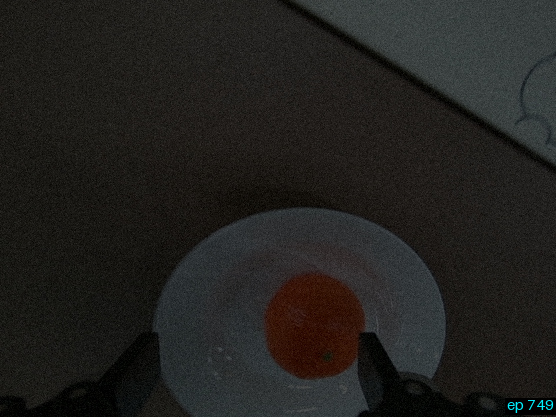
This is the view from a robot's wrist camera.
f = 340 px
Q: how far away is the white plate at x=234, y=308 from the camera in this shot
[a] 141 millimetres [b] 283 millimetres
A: b
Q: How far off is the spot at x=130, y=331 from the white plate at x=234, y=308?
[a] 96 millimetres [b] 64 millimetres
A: a
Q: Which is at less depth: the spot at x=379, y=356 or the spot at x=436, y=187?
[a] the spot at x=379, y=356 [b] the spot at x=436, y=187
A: a
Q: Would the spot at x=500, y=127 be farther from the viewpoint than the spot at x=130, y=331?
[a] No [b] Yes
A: a
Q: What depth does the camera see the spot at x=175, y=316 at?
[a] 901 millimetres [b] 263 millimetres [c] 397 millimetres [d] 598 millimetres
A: b
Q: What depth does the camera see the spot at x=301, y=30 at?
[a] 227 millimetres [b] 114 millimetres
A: a
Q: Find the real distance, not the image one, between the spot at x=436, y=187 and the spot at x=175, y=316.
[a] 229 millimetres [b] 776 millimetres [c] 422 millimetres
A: a
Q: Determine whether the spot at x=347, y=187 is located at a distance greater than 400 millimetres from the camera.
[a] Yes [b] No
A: b
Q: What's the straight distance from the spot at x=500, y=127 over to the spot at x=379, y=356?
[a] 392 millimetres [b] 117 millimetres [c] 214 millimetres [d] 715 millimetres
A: c
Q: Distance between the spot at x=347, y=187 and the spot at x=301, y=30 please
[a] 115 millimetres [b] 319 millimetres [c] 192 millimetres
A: a
